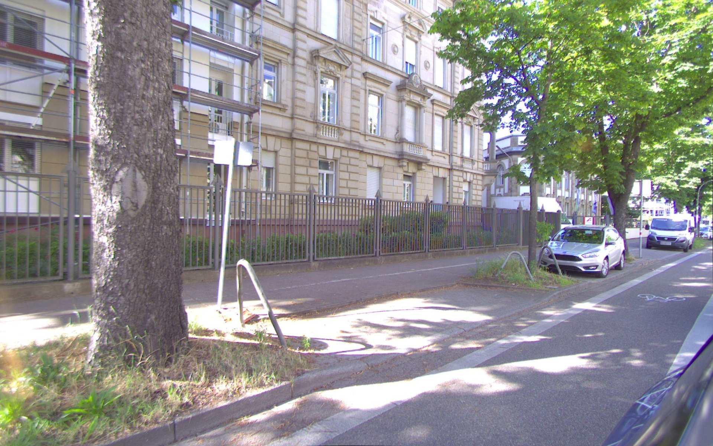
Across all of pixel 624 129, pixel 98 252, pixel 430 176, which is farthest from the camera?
pixel 430 176

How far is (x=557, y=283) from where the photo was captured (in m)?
8.80

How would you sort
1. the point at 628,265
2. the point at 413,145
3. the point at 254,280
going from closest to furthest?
1. the point at 254,280
2. the point at 628,265
3. the point at 413,145

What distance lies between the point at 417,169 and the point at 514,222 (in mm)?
6523

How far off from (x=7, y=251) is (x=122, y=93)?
539 centimetres

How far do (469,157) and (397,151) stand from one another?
7541 mm

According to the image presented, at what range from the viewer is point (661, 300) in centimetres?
744

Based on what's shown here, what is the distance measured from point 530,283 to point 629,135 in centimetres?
1106

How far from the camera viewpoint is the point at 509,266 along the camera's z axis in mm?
9790

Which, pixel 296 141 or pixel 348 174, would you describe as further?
pixel 348 174

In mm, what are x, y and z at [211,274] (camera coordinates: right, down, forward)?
(-2987, 1132, 7860)

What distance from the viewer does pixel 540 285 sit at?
8.47 metres

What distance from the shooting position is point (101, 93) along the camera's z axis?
2949mm

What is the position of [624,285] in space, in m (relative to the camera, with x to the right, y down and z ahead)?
(6.82, 1.61, 9.22)

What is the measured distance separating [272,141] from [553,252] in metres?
11.2

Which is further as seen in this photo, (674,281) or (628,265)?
(628,265)

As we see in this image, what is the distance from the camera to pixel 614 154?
15325 millimetres

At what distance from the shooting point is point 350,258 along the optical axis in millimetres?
10576

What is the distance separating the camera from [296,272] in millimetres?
9046

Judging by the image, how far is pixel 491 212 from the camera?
53.5 feet

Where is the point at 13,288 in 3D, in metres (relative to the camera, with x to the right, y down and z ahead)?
(-5.29, 1.06, 5.76)

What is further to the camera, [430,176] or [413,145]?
[430,176]

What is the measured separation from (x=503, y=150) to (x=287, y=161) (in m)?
28.1
